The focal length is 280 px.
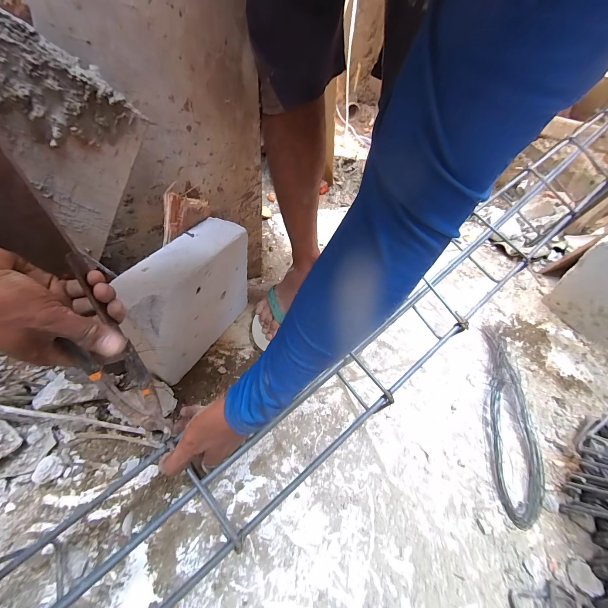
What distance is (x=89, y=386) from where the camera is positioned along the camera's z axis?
422 millimetres

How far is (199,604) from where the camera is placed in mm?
316

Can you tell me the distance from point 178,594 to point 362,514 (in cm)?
23.9

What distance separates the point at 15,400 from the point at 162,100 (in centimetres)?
49.8

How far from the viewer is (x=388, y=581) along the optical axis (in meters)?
0.343

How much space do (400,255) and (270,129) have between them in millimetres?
352

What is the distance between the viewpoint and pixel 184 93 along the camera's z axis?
15.01 inches

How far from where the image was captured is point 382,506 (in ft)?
1.302

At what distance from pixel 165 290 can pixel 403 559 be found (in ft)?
1.535

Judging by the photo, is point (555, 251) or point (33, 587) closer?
point (33, 587)

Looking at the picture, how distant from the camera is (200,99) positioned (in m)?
0.392

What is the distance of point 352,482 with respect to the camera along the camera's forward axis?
1.356 ft

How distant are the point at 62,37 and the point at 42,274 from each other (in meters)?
0.275

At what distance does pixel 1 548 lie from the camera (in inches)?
12.87

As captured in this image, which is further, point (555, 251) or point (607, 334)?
point (555, 251)

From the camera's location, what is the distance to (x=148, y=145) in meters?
0.409

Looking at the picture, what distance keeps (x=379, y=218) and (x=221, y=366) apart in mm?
430

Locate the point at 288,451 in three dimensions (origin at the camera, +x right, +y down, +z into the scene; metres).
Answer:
(-0.025, 0.232, 0.433)

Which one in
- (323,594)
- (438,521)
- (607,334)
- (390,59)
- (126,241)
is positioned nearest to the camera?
(390,59)

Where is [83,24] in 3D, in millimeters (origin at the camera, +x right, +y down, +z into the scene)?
(-248, -315, 311)

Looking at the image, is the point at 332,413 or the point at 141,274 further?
the point at 332,413

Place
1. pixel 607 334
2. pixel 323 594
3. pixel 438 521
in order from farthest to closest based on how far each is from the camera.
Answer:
pixel 607 334
pixel 438 521
pixel 323 594

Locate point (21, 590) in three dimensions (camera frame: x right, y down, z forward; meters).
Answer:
(-0.316, 0.321, 0.309)
